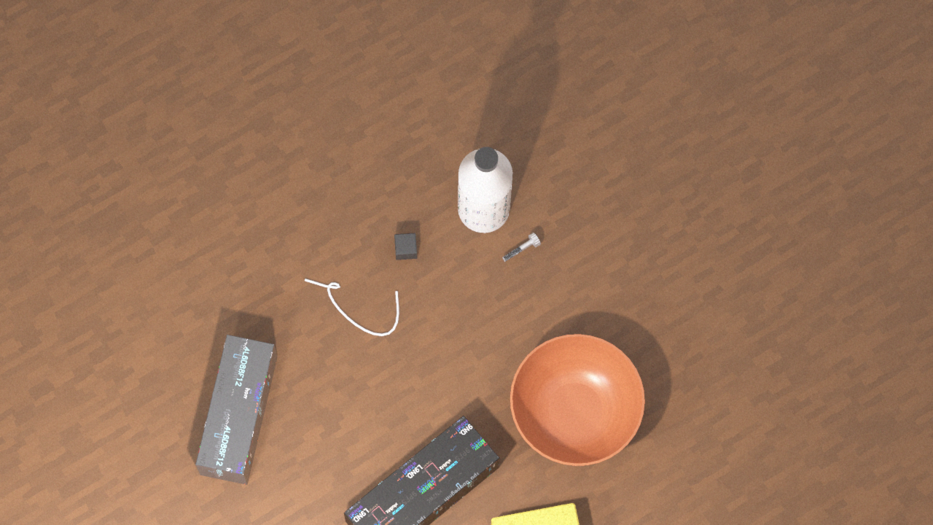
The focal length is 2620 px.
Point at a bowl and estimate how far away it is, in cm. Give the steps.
Location: (577, 399)
Edge pixels: (517, 370), (637, 430)
Span in the image = √((637 − 517)² + (430 − 370)²) = 134 px
True span ≈ 17.4 cm
Distance from the camera = focal length × true span / span in the image = 2620 × 17.4 / 134 = 340.2 cm
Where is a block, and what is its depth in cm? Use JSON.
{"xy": [405, 246], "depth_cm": 348.5}
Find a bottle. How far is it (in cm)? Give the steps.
Location: (485, 189)
Edge pixels: (459, 188), (511, 190)
Span in the image = √((511 − 459)² + (190 − 188)²) = 52 px
True span ≈ 6.8 cm
Distance from the camera = focal length × true span / span in the image = 2620 × 6.8 / 52 = 342.6 cm
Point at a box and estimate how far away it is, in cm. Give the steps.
Location: (428, 480)
Edge pixels: (402, 464), (442, 514)
Span in the image = √((442 − 402)² + (514 − 464)²) = 64 px
True span ≈ 8.1 cm
Distance from the camera = focal length × true span / span in the image = 2620 × 8.1 / 64 = 331.6 cm
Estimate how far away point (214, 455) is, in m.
3.362
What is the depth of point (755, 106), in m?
3.572
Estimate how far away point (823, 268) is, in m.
3.511
